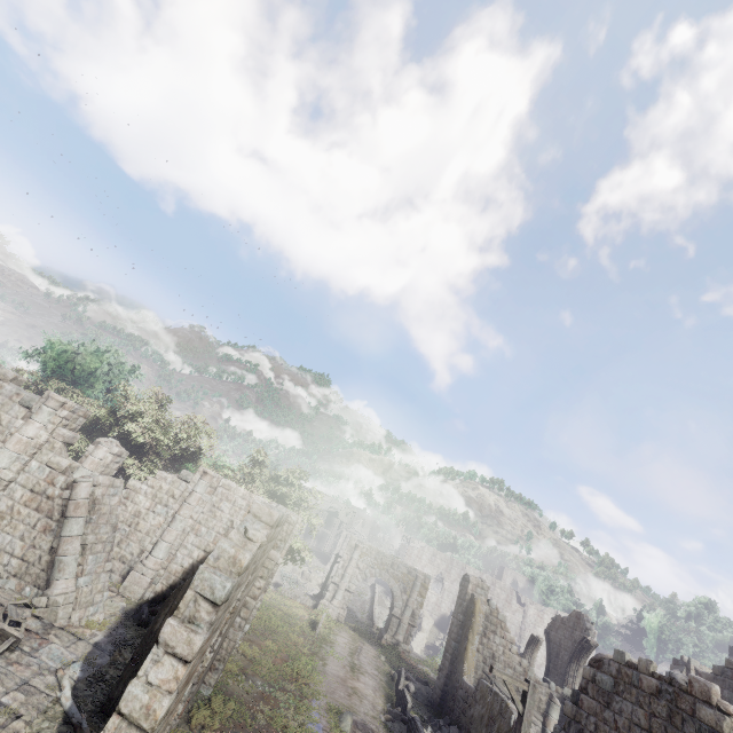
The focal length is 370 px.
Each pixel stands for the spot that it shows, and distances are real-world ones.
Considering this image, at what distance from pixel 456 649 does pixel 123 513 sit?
64.9 feet

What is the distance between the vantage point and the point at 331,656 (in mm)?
20219

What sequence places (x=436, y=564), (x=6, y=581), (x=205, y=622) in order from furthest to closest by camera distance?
(x=436, y=564), (x=6, y=581), (x=205, y=622)

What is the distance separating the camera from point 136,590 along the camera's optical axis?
16328 mm

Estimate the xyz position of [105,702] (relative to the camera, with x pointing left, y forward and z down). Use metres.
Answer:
(6.48, 9.11, 8.36)

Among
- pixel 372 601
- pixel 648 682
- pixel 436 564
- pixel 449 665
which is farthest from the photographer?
pixel 436 564

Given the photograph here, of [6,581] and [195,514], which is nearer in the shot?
[6,581]

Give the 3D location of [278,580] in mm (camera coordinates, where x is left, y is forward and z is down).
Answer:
(9562, 40000, 23312)

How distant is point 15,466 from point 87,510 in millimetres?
3228

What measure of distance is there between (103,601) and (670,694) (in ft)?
58.8

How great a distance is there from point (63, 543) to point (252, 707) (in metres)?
8.58

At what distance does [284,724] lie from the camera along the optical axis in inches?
486

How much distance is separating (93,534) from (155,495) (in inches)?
213

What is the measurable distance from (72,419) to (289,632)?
1639cm

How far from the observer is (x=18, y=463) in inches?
538

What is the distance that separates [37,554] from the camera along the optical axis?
42.3 feet

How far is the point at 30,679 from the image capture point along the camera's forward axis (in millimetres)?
9125

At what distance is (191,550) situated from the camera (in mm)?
17828

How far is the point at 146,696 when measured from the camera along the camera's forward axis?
6.20 m

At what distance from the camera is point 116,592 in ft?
52.6

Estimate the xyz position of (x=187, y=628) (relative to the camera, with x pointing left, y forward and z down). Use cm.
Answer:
(333, 682, 487)

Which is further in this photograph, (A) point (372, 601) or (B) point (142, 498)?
(A) point (372, 601)

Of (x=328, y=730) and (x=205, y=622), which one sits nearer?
(x=205, y=622)
